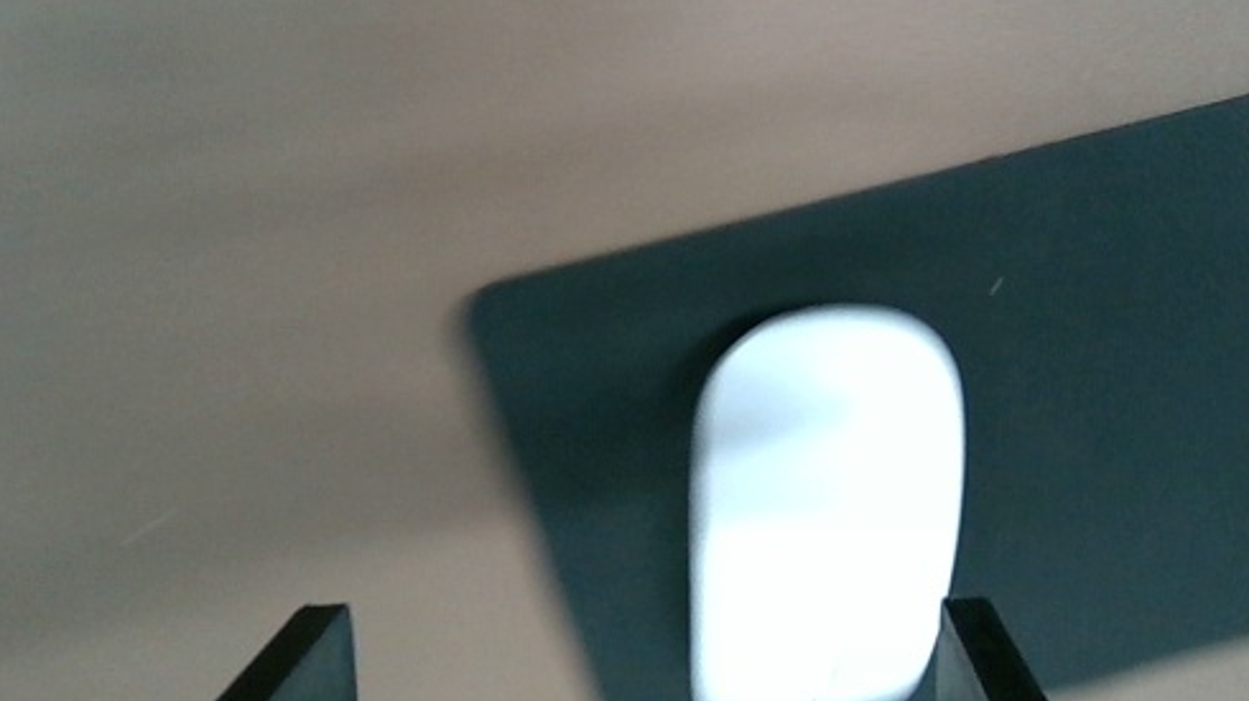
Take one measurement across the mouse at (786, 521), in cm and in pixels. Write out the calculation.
Real span: about 6.3 cm
Edges: (689, 521), (959, 521)
Span in pixels = 959 - 689 = 270 px
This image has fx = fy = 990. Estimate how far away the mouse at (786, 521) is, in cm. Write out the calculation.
Depth = focal length * real span / span in pixels = 990 * 6.3 / 270 = 23.1 cm
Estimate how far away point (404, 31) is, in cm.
18.5
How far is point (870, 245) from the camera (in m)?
0.215
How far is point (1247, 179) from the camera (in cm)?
22.1
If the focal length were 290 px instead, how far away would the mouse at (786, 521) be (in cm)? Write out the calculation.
Depth = focal length * real span / span in pixels = 290 * 6.3 / 270 = 6.8 cm
